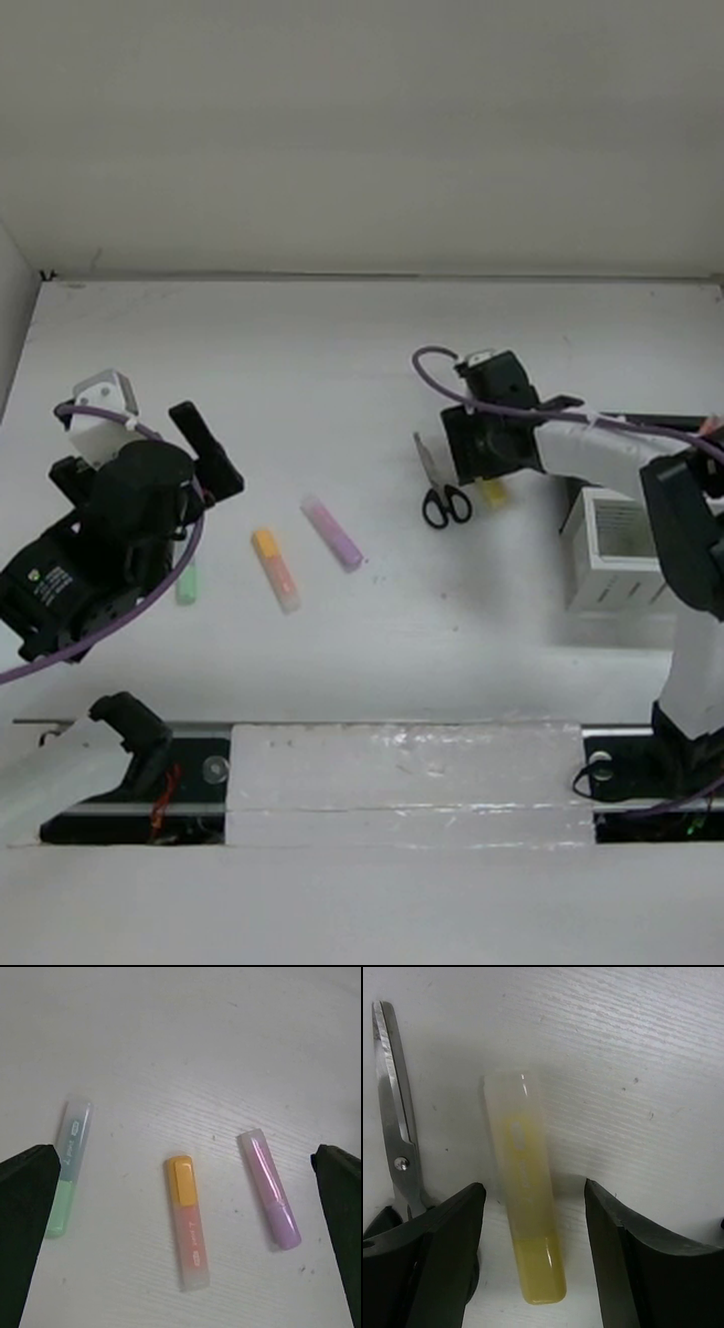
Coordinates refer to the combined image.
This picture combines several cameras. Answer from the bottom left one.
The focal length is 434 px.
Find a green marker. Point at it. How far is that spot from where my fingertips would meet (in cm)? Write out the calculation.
Where the fingertips would meet: at (186, 1154), depth: about 14.9 cm
Green marker: at (68, 1167), depth: about 36.5 cm
Ahead = object depth - fingertip depth = 36.5 - 14.9 = 21.6 cm
Right of the fingertips: about -10.7 cm
Down from the fingertips: about 3.5 cm
Distance = sqrt(ahead^2 + right^2 + down^2) = sqrt(21.6^2 + (-10.7)^2 + 3.5^2) = 24.4 cm
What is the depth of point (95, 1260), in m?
0.364
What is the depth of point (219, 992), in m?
0.463
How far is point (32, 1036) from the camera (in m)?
0.392
